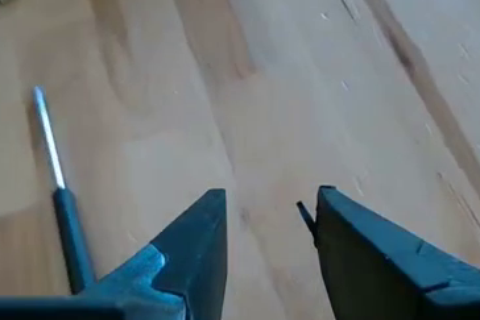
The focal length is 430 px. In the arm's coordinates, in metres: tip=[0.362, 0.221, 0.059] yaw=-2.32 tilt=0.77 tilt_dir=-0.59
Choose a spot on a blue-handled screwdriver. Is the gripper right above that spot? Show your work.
Blue-handled screwdriver: pixel (61, 191)
Spot straight below the gripper: (286, 246)
Offset right in the picture ≈ -0.096 m
Offset up in the picture ≈ 0.024 m
Picture right, in the arm's axes = (cos(yaw), sin(yaw)) = (cos(-2.32), sin(-2.32)) = (-0.681, -0.732)
Picture up, in the arm's axes = (-sin(yaw), cos(yaw)) = (0.732, -0.681)
Move = offset right * picture right + offset up * picture up = -0.096 * (-0.681, -0.732) + 0.024 * (0.732, -0.681) = (0.083, 0.054) m
Goal = tip + move = (0.362, 0.221) + (0.083, 0.054) = (0.445, 0.275) m
Length of the move = sqrt(0.083^2 + 0.054^2) = 0.099 m
Lined up (within 0.02 m)? 0.099 >= 0.02, so no
